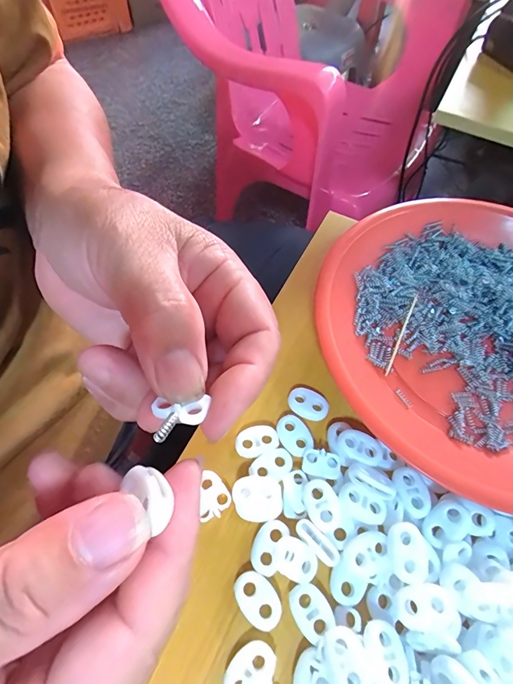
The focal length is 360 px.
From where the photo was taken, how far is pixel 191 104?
147.4 centimetres

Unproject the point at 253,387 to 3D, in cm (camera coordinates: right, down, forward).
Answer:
(-0.1, 1.5, 11.6)

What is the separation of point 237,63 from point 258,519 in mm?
622

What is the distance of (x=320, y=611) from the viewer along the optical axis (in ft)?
0.488

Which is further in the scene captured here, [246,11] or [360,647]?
[246,11]

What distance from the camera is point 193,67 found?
1.526 metres

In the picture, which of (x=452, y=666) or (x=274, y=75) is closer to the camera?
(x=452, y=666)

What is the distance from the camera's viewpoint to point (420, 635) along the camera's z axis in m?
0.138

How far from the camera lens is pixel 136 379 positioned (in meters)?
0.126

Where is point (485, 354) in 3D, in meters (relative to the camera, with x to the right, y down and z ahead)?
(0.134, 0.007, 0.209)

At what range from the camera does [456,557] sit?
15.1 centimetres

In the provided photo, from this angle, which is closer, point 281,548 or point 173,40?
point 281,548

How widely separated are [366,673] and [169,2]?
755 mm

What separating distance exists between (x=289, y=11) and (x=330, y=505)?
97.3 centimetres

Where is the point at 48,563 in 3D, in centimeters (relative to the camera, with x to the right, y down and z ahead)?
(-4.6, 4.9, 8.0)

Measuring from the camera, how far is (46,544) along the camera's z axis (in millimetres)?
82

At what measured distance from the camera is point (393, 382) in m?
0.204

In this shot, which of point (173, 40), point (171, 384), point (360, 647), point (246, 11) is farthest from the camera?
point (173, 40)

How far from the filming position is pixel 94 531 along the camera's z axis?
0.085m

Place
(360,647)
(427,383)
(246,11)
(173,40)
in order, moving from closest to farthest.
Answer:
(360,647) → (427,383) → (246,11) → (173,40)

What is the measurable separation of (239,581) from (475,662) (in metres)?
0.091

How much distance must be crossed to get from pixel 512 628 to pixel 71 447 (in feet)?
0.762

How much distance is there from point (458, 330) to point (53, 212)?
216 millimetres
